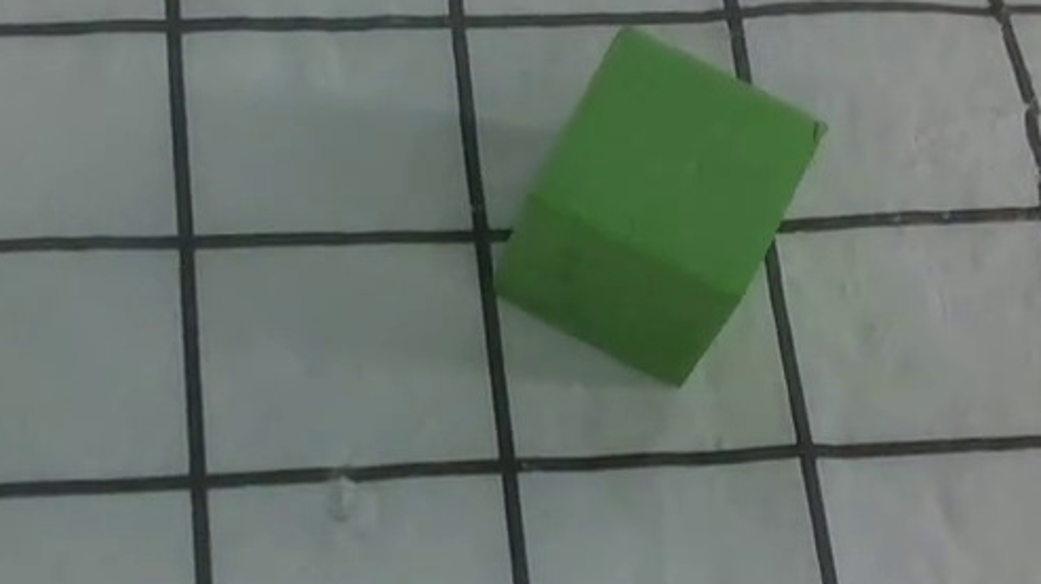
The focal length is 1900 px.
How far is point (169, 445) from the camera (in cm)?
29.4
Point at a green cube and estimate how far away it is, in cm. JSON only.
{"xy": [654, 207], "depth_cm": 27.6}
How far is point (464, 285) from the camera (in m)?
0.31
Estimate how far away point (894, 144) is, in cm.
32.6
